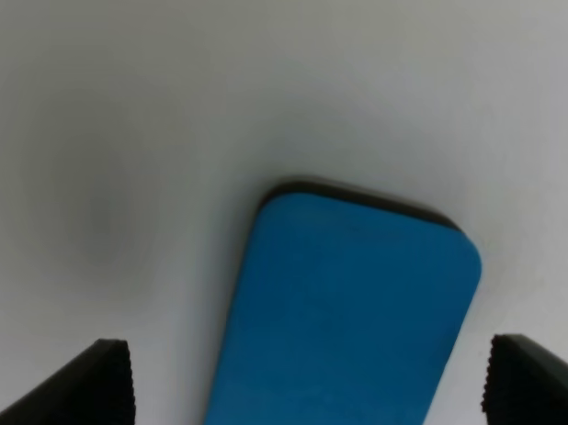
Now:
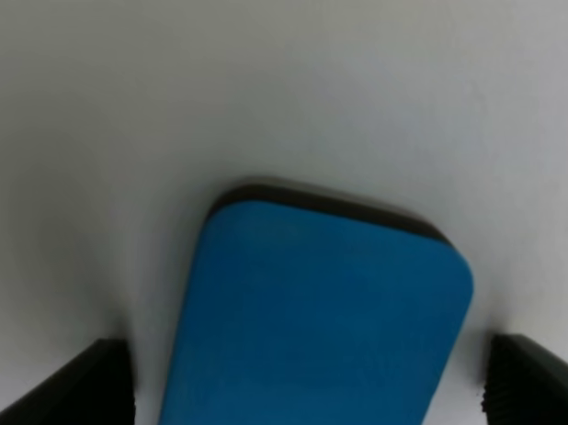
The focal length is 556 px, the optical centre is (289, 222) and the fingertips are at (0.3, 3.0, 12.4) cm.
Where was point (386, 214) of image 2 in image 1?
[408, 208]
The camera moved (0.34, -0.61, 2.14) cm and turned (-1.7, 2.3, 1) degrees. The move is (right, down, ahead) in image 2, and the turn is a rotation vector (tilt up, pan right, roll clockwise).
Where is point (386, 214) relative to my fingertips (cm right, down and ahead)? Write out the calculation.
Match in image 1: (408, 208)
Lens distortion: small
Corrected for the turn = (408, 208) rotated by (1.7, -2.3, -1) degrees = (385, 190)
Disparity in y = 190 - 214 = -24 px
Pixels from centre = 190 - 222 = -32 px
Depth = (focal length * move down - pixels from centre * move ahead) / disparity = (556 * (-0.61) - (-32) * 2.14) / (-24) = (-339.16 - (-68.48)) / (-24) = -270.68 / (-24) = 11.3 cm
Right of the camera = (x - centre x) * depth / focal length = (386 - 289) * 11.3 / 556 = 2.0 cm
Down from the camera = (y - centre y) * depth / focal length = (214 - 222) * 11.3 / 556 = -0.2 cm
From the fingertips = (right, down, depth) - fingertips = (2.0, -0.2, 11.3) - (0.3, 3.0, 12.4) = (1.7, -3.2, -1.1) cm
If I closed now, would that point be between the fingertips? no
